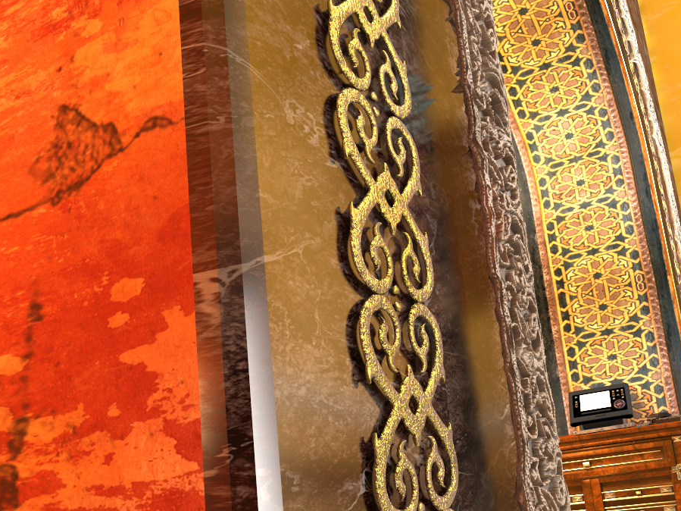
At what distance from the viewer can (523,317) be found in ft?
4.19

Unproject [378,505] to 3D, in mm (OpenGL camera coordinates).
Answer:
(55, -345, -884)

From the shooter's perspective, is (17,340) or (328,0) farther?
(328,0)

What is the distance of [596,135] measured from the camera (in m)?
4.85

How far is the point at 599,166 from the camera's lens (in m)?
4.86

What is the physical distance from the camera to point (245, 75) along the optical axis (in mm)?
891

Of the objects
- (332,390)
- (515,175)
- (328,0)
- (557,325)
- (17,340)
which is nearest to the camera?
(332,390)

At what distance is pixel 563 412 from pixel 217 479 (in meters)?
4.47

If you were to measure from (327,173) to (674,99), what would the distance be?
6.79 metres

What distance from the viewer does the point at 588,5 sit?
4.38 m

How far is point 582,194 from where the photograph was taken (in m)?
4.92

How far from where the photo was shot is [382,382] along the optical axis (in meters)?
0.94

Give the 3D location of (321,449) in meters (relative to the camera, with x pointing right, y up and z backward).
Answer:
(-0.02, -0.24, -0.82)

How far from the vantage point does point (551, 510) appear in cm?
110

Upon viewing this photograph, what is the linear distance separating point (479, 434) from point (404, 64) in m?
0.72

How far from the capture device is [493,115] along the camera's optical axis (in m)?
1.35

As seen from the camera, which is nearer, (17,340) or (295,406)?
(295,406)

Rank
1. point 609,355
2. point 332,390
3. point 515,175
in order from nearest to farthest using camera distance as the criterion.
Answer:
1. point 332,390
2. point 515,175
3. point 609,355

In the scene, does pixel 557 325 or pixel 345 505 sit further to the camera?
pixel 557 325

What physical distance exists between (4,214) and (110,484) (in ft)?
1.45

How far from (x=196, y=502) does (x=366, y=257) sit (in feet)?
1.39

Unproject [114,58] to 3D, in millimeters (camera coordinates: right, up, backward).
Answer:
(-295, 258, -968)

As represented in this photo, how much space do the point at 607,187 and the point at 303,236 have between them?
4.47 m
